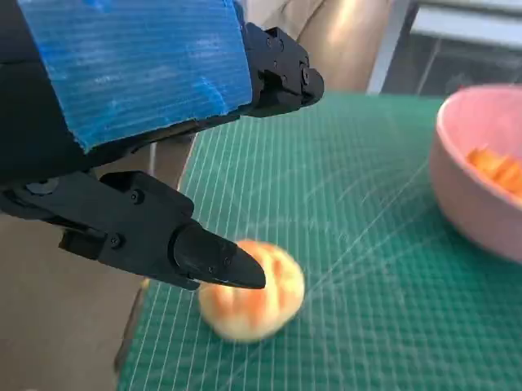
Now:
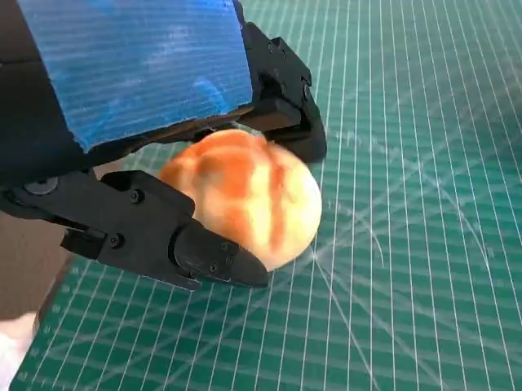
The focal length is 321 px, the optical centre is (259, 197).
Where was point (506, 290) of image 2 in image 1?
[414, 315]
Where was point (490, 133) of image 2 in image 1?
[399, 215]
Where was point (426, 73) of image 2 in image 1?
[357, 174]
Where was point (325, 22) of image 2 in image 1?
[288, 138]
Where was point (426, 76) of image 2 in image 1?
[357, 177]
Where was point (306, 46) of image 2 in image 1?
[276, 157]
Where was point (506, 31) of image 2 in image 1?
[404, 143]
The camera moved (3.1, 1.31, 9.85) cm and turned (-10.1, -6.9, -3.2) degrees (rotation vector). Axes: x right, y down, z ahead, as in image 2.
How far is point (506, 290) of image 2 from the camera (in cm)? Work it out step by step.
Match in image 1: (414, 315)
Lens distortion: small
With the camera's turn undone = (414, 315) rotated by (10.1, 6.9, 3.2) degrees = (450, 269)
Parallax in x = 450 - 506 = -56 px
Pixels from centre = 450 - 259 = 191 px
Depth = (focal length · move right - pixels from centre · move ahead) / parallax = (321 · 3.1 - 191 · 9.85) / (-56) = (995.1 - 1881.35) / (-56) = -886.25 / (-56) = 15.8 cm
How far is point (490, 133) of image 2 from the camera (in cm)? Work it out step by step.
Match in image 1: (399, 215)
Lens distortion: small
With the camera's turn undone = (399, 215) rotated by (10.1, 6.9, 3.2) degrees = (449, 167)
Parallax in x = 449 - 490 = -41 px
Pixels from centre = 449 - 259 = 190 px
Depth = (focal length · move right - pixels from centre · move ahead) / parallax = (321 · 3.1 - 190 · 9.85) / (-41) = (995.1 - 1871.5) / (-41) = -876.4 / (-41) = 21.4 cm
